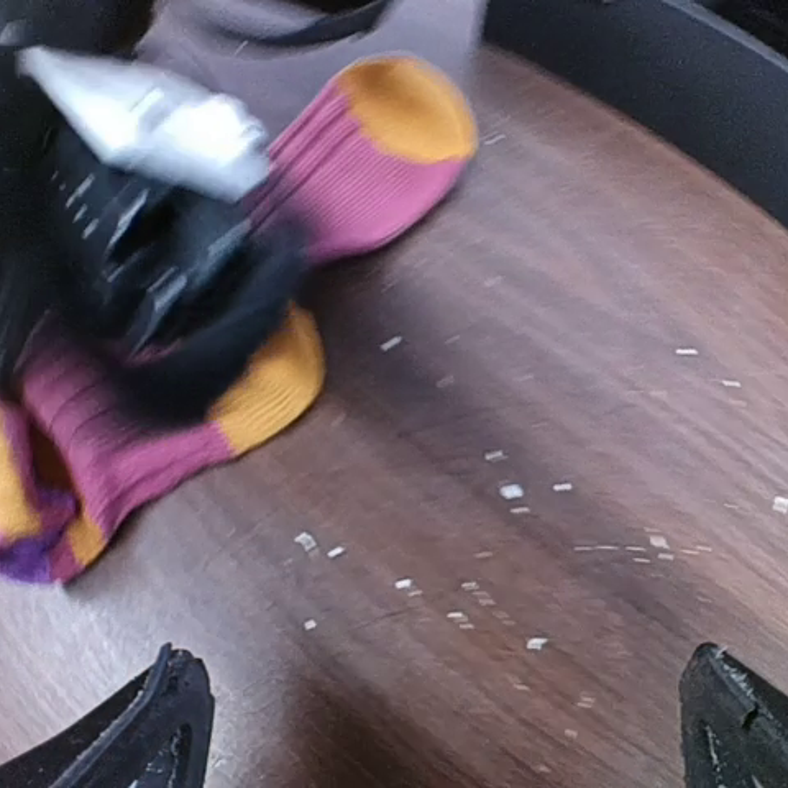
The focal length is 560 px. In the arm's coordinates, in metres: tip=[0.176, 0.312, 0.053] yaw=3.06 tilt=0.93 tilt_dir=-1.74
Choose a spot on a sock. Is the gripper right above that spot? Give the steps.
Sock: at (384, 140)
Going straight down, the gripper lands at: (426, 686)
Error right in the image ≈ -0.017 m
Error up in the image ≈ 0.193 m
Image right, in the arm's axes = (cos(yaw), sin(yaw)) = (cos(3.06), sin(3.06)) = (-0.997, 0.082)
Image up, in the arm's axes = (-sin(yaw), cos(yaw)) = (-0.082, -0.997)
Move = error right × image right + error up × image up = -0.017 × (-0.997, 0.082) + 0.193 × (-0.082, -0.997) = (0.001, -0.194) m
New position = tip + move = (0.176, 0.312) + (0.001, -0.194) = (0.177, 0.118) m
Length of the move = √(0.001² + (-0.194)²) = 0.194 m
Lined up (within 0.02 m)? 0.194 ≥ 0.02, so no
